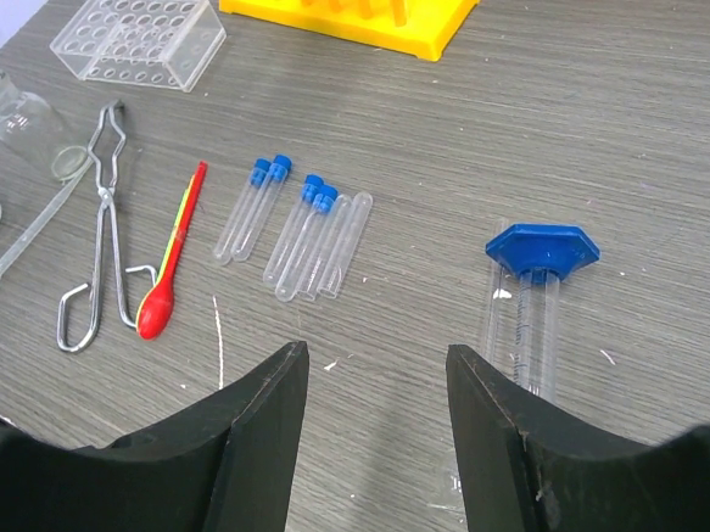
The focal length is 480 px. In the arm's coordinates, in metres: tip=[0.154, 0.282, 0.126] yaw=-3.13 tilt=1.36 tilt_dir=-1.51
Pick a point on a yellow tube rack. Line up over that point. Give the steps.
Yellow tube rack: at (418, 27)
Going straight down, the gripper lands at: (426, 432)
Error right in the picture ≈ 0.010 m
Error up in the picture ≈ 0.303 m
Picture right, in the arm's axes = (cos(yaw), sin(yaw)) = (cos(-3.13), sin(-3.13)) = (-1.000, -0.012)
Picture up, in the arm's axes = (-sin(yaw), cos(yaw)) = (0.012, -1.000)
Move = error right · picture right + error up · picture up = 0.010 · (-1.000, -0.012) + 0.303 · (0.012, -1.000) = (-0.006, -0.303) m
Target = tip + move = (0.154, 0.282) + (-0.006, -0.303) = (0.148, -0.021) m
Distance to move = √((-0.006)² + (-0.303)²) = 0.303 m
Lined up before moving (within 0.02 m)? 0.303 ≥ 0.02, so no
